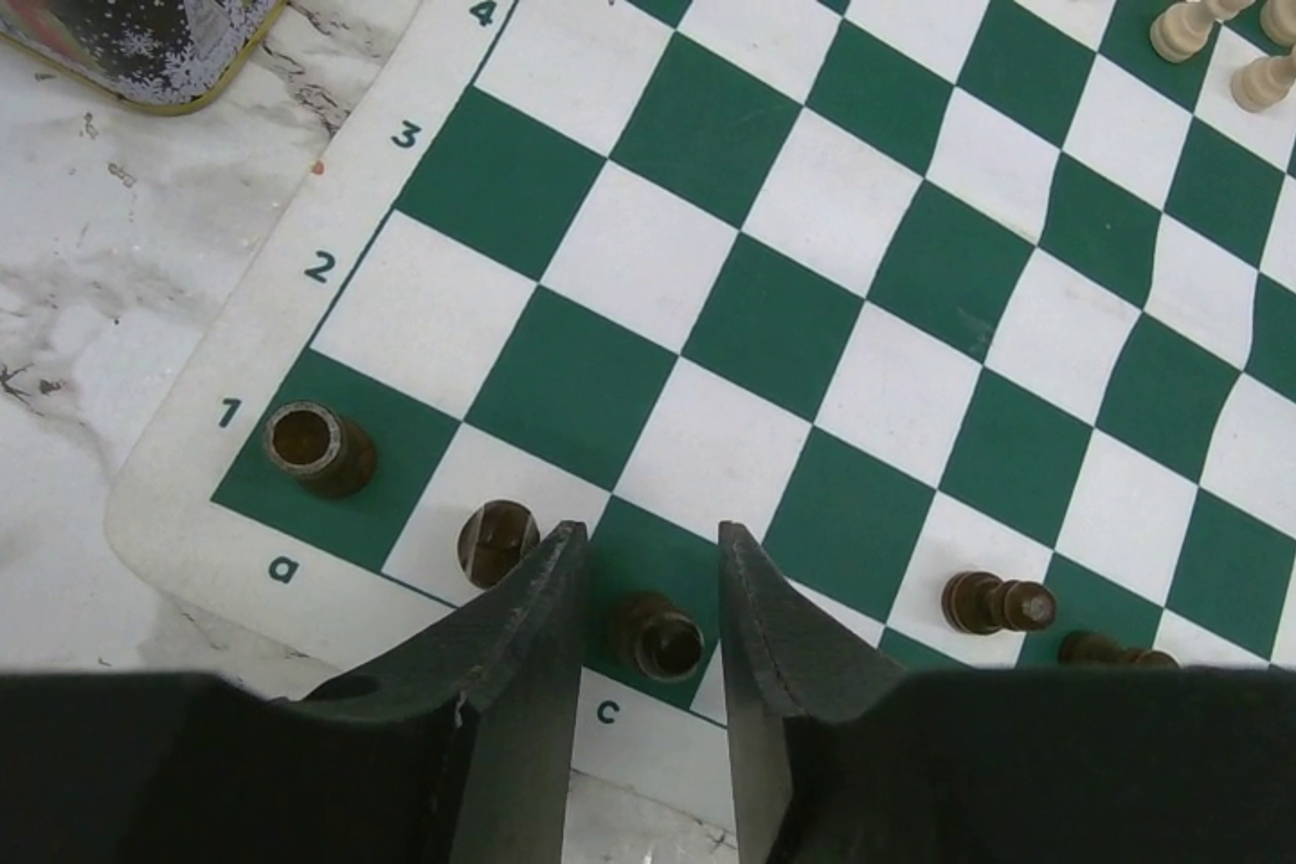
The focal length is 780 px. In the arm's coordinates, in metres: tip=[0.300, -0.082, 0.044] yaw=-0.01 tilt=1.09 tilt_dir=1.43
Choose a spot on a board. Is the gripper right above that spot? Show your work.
Board: at (864, 287)
Where the gripper would land: (624, 549)
Error right in the image ≈ 0.060 m
Error up in the image ≈ 0.069 m
Image right, in the arm's axes = (cos(yaw), sin(yaw)) = (cos(-0.01), sin(-0.01)) = (1.000, -0.010)
Image up, in the arm's axes = (-sin(yaw), cos(yaw)) = (0.010, 1.000)
Move = error right × image right + error up × image up = 0.060 × (1.000, -0.010) + 0.069 × (0.010, 1.000) = (0.061, 0.068) m
Target = tip + move = (0.300, -0.082) + (0.061, 0.068) = (0.361, -0.014) m
Length of the move = √(0.061² + 0.068²) = 0.091 m
Lined up (within 0.02 m)? 0.091 ≥ 0.02, so no
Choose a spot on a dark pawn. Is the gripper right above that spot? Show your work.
Dark pawn: at (987, 603)
Where the gripper would land: (624, 549)
Error right in the image ≈ 0.083 m
Error up in the image ≈ -0.012 m
Image right, in the arm's axes = (cos(yaw), sin(yaw)) = (cos(-0.01), sin(-0.01)) = (1.000, -0.010)
Image up, in the arm's axes = (-sin(yaw), cos(yaw)) = (0.010, 1.000)
Move = error right × image right + error up × image up = 0.083 × (1.000, -0.010) + (-0.012) × (0.010, 1.000) = (0.083, -0.013) m
Target = tip + move = (0.300, -0.082) + (0.083, -0.013) = (0.383, -0.095) m
Length of the move = √(0.083² + (-0.013)²) = 0.084 m
Lined up (within 0.02 m)? 0.084 ≥ 0.02, so no
